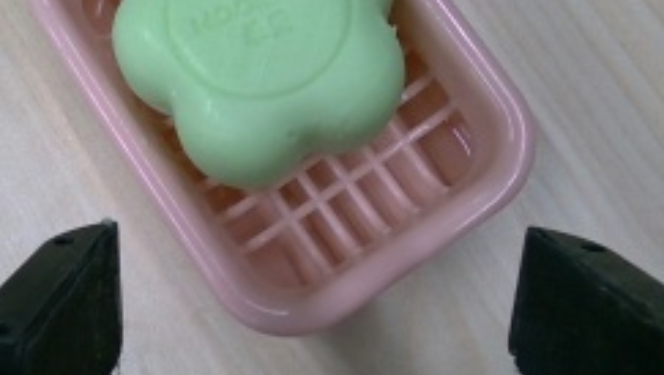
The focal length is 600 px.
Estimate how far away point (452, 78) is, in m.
0.15
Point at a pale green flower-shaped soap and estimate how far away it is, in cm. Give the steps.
Position in the image: (258, 47)
Opposite edges: (116, 36), (394, 36)
Span in the image = 394 - 116 = 278 px
Real span ~ 6.0 cm
Distance from the camera = focal length * real span / span in the image = 600 * 6.0 / 278 = 12.9 cm
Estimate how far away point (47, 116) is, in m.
0.18
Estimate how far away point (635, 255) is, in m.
0.16
